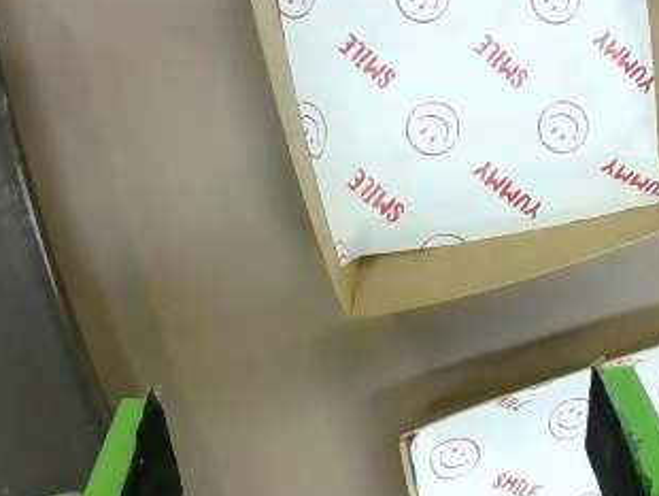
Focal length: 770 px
Prompt: Estimate the distance that separates point (x=453, y=267) and the empty box at (x=464, y=37).
A: 3.0 inches B: 5.4 inches C: 1.7 inches
Response: A

Prompt: distance from camera to the empty box at (x=464, y=37)?
A: 4.8 inches B: 9.7 inches
Response: B

Prompt: Please report the distance between the lens and point (x=653, y=73).
A: 1.3 inches B: 4.9 inches C: 2.5 inches D: 9.7 inches
Response: D

Prompt: Distance between point (x=653, y=73) and point (x=71, y=186) please
A: 11.7 inches B: 16.9 inches C: 5.6 inches D: 8.1 inches
Response: D

